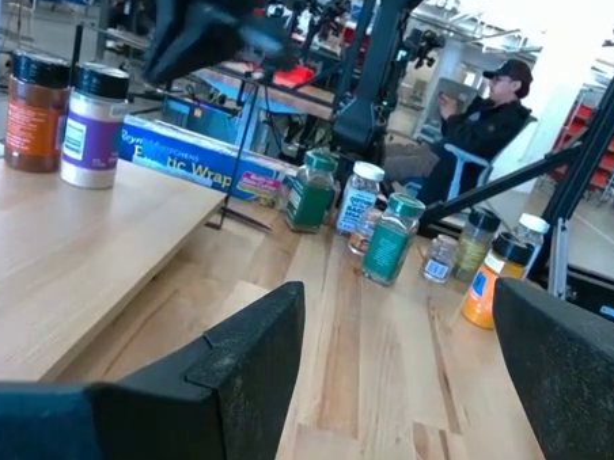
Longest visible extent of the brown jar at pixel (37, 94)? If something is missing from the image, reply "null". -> Approximately 0.108 m.
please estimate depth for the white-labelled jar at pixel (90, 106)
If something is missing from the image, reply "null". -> Looks like 0.389 m.
